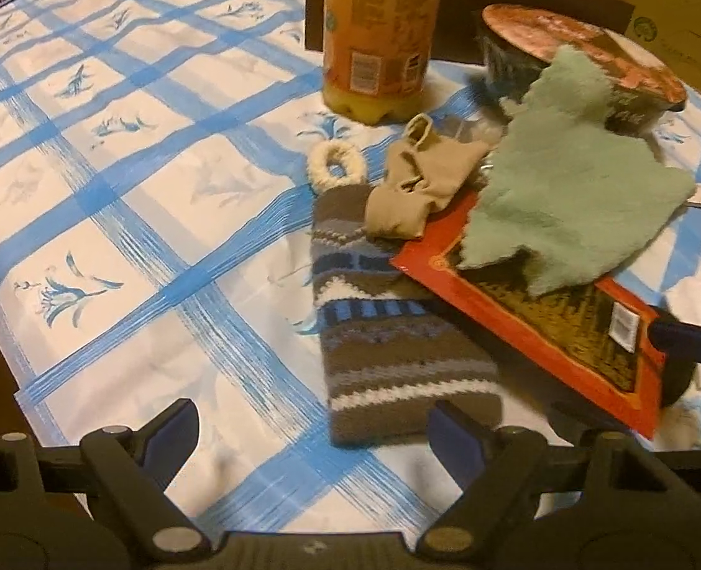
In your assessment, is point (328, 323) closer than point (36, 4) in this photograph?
Yes

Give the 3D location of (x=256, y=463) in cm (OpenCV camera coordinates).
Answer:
(-4.2, 8.2, 19.8)

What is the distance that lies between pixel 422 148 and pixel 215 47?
0.272m

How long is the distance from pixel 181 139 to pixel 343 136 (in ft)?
0.404

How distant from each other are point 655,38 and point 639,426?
0.651m

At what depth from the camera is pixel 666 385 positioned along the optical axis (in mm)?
233

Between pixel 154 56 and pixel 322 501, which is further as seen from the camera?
pixel 154 56

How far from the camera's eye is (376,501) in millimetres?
194

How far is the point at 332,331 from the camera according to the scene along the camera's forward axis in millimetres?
221

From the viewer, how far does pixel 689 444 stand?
220mm

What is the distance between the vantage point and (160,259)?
0.839 feet

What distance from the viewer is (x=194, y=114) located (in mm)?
338

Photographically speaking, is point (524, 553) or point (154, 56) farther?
point (154, 56)

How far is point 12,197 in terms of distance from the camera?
273 millimetres

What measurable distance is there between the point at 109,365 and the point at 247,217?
12.3 centimetres

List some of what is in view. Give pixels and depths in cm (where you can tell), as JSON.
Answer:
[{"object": "cream hair tie", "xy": [337, 162]}, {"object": "striped knit sock", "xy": [388, 324], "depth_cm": 22.2}, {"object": "checked tablecloth", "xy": [90, 162], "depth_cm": 29.9}, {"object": "beige sock", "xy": [419, 181], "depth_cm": 25.3}]

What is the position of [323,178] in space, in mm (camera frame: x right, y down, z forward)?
(-17, -67, 289)

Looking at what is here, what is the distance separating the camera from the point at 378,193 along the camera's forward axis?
0.247 meters
